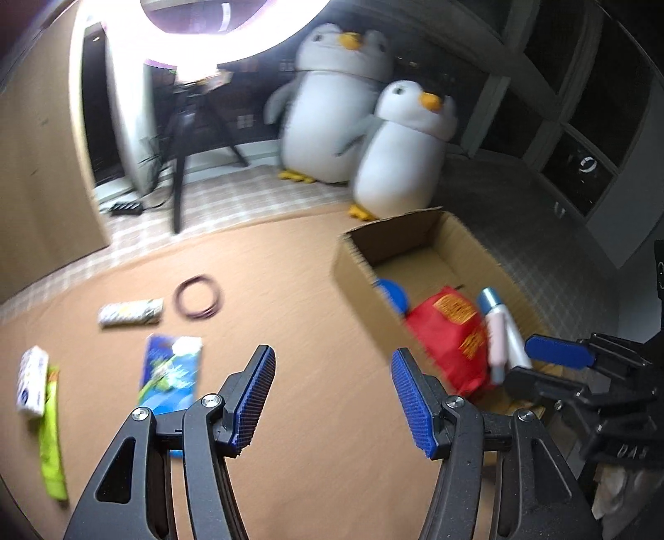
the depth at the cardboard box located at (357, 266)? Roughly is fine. ~23 cm
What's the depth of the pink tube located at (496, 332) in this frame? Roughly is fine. ~22 cm
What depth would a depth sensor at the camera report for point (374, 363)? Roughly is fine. ~24 cm
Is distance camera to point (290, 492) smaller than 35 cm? yes
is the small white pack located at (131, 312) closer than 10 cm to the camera no
